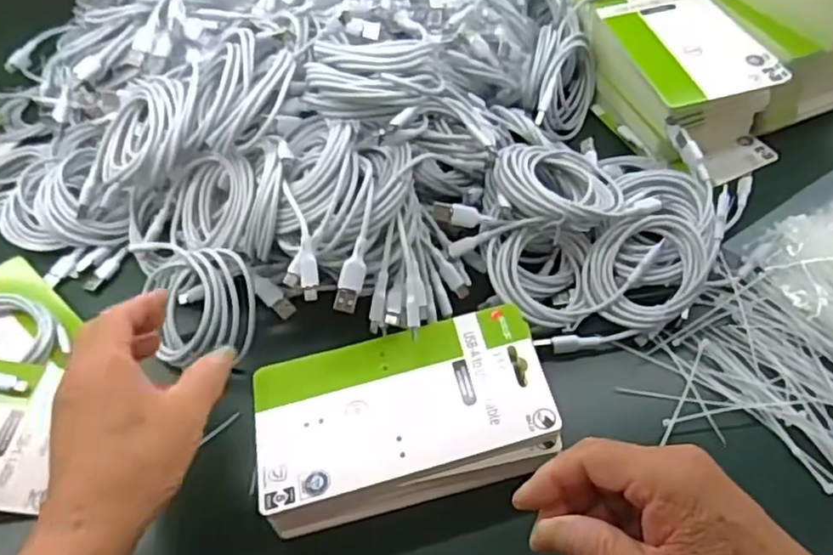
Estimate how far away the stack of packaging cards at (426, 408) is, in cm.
41.8
